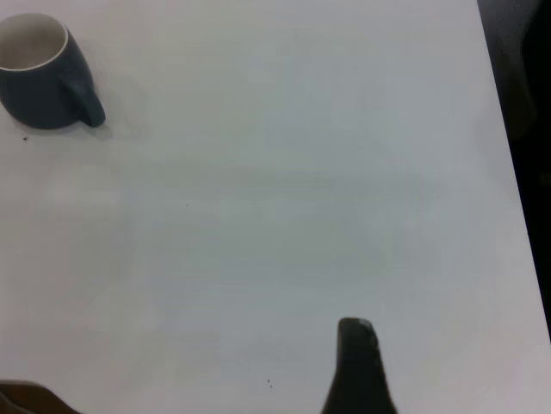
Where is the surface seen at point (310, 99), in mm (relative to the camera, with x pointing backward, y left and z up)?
(-597, -45, 127)

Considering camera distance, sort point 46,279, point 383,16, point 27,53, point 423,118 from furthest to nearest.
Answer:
point 383,16 → point 423,118 → point 27,53 → point 46,279

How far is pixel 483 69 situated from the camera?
24.70 inches

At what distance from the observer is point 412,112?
59.4 centimetres

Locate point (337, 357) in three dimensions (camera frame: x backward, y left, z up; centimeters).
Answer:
(-46.0, -5.9, -12.8)

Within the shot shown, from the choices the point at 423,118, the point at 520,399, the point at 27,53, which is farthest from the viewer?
the point at 423,118

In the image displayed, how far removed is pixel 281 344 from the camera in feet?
1.535

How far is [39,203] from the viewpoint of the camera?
1.718 ft

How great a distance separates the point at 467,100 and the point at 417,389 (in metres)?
0.333

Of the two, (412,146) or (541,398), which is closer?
(541,398)

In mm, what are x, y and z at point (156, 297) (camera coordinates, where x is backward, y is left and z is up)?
(-484, 105, -79)

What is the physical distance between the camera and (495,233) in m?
0.527

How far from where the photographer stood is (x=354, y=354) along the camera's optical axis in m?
0.106

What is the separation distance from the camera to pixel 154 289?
487 mm

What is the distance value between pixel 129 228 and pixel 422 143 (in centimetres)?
32.3

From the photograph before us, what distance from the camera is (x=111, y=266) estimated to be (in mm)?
496

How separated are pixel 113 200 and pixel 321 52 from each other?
30.2 centimetres

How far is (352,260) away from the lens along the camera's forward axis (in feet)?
1.666

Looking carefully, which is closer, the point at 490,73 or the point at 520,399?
the point at 520,399

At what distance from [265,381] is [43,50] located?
0.390 m

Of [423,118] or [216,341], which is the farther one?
[423,118]

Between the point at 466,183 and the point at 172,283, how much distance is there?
0.318 meters

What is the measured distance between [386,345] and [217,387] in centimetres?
15.3
